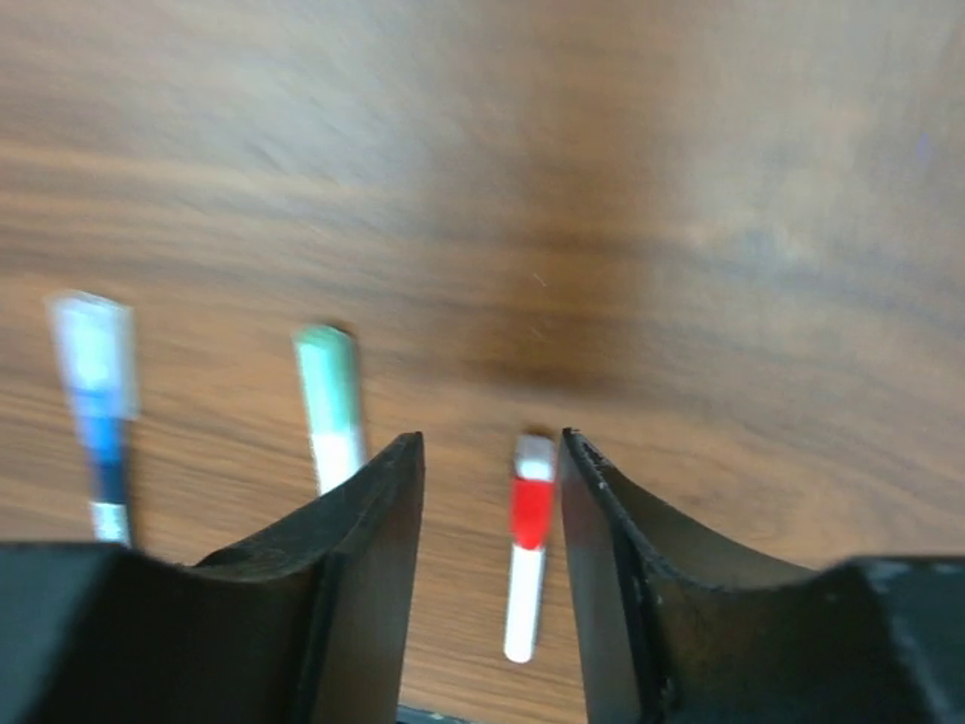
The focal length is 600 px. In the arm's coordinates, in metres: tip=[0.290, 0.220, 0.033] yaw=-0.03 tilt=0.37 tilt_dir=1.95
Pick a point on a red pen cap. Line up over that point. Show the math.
Red pen cap: pixel (534, 448)
Where the gripper would land: (502, 393)
Offset right in the image: about 0.011 m
Offset up in the image: about -0.017 m
Image right, in the arm's axes = (cos(yaw), sin(yaw)) = (cos(-0.03), sin(-0.03)) = (1.000, -0.030)
Image up, in the arm's axes = (-sin(yaw), cos(yaw)) = (0.030, 1.000)
Move = offset right * image right + offset up * image up = 0.011 * (1.000, -0.030) + (-0.017) * (0.030, 1.000) = (0.010, -0.017) m
Target = tip + move = (0.290, 0.220) + (0.010, -0.017) = (0.300, 0.203) m
Length of the move = sqrt(0.010^2 + (-0.017)^2) = 0.01972 m
Lined up to begin with (within 0.02 m)? 0.01972 < 0.02, so yes
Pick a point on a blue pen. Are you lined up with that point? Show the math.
Blue pen: pixel (92, 325)
Where the gripper would land: (502, 393)
Offset right in the image: about -0.120 m
Offset up in the image: about 0.016 m
Image right, in the arm's axes = (cos(yaw), sin(yaw)) = (cos(-0.03), sin(-0.03)) = (1.000, -0.030)
Image up, in the arm's axes = (-sin(yaw), cos(yaw)) = (0.030, 1.000)
Move = offset right * image right + offset up * image up = -0.120 * (1.000, -0.030) + 0.016 * (0.030, 1.000) = (-0.120, 0.020) m
Target = tip + move = (0.290, 0.220) + (-0.120, 0.020) = (0.170, 0.240) m
Length of the move = sqrt((-0.120)^2 + 0.020^2) = 0.122 m
Lined up (within 0.02 m)? 0.122 >= 0.02, so no
